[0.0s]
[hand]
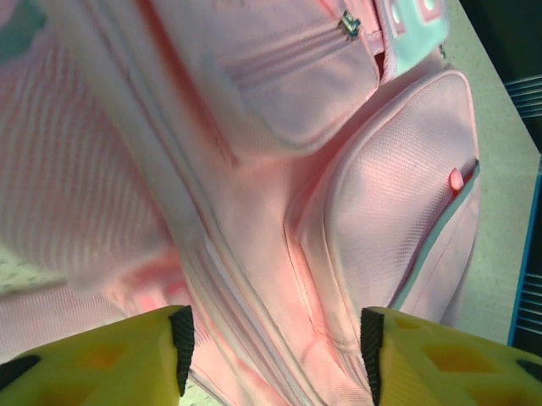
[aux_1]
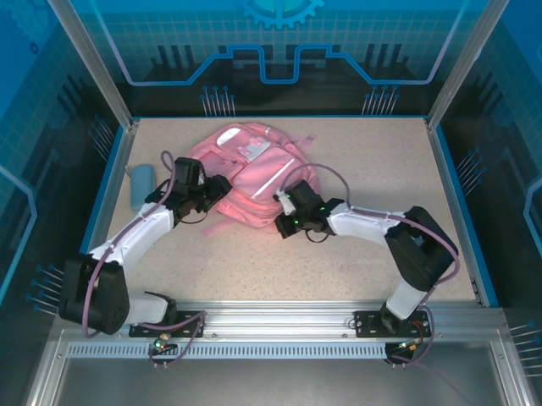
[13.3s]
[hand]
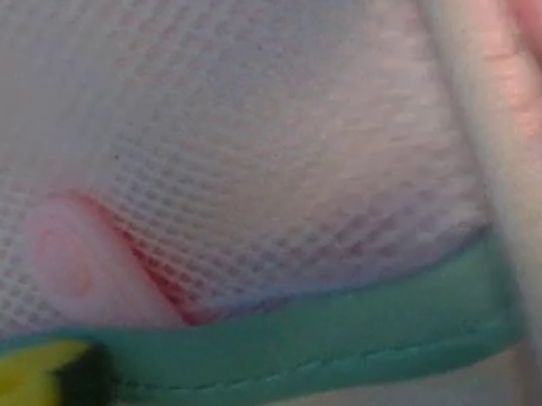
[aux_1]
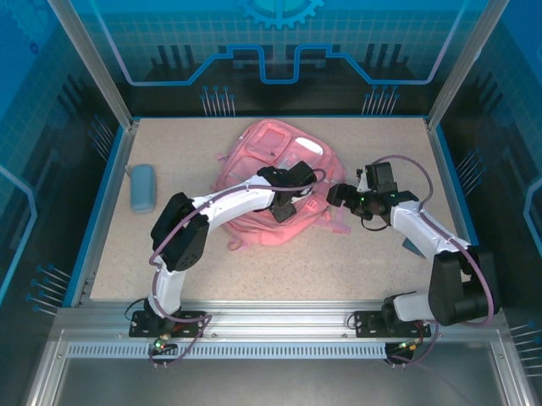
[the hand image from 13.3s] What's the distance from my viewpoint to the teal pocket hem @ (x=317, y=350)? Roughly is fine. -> Approximately 0.08 m
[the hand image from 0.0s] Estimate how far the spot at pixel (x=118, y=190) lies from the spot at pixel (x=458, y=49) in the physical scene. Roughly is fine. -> Approximately 0.47 m
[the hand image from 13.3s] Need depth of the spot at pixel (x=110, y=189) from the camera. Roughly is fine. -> Approximately 0.09 m
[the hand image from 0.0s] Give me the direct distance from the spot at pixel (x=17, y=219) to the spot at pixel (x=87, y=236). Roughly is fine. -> Approximately 0.03 m
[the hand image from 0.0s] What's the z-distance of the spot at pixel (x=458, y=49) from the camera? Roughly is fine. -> Approximately 0.44 m
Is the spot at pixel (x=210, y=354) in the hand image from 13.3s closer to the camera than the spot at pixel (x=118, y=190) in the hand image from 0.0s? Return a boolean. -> True
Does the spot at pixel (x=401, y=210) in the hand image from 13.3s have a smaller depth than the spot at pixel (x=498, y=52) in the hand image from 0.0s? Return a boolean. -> True
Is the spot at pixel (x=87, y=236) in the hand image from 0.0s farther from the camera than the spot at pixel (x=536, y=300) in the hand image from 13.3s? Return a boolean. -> True
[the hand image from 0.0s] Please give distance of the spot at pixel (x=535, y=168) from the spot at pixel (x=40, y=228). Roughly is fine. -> Approximately 0.85 m
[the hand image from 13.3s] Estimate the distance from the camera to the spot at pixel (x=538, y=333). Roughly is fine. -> Approximately 0.07 m
